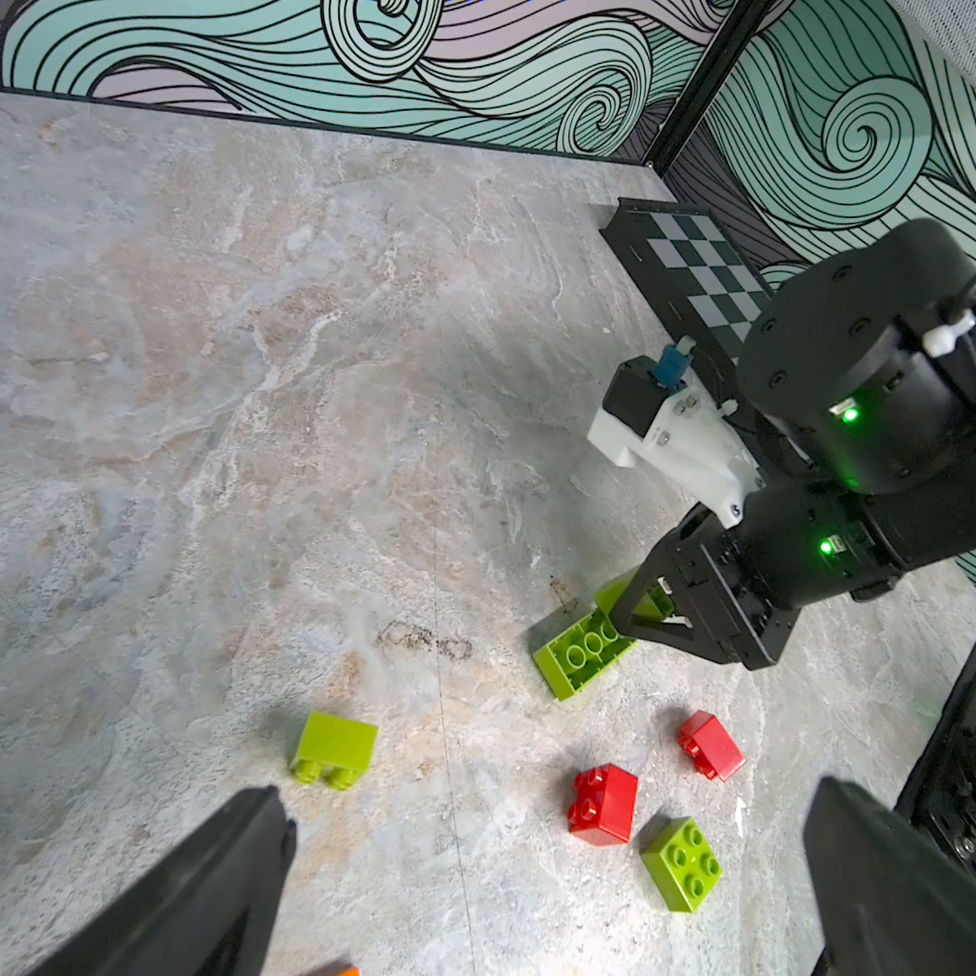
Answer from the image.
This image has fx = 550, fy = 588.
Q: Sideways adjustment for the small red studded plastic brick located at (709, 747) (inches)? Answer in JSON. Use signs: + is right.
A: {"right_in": 4.0}
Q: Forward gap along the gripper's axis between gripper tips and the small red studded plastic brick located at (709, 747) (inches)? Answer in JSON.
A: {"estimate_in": 6.9}
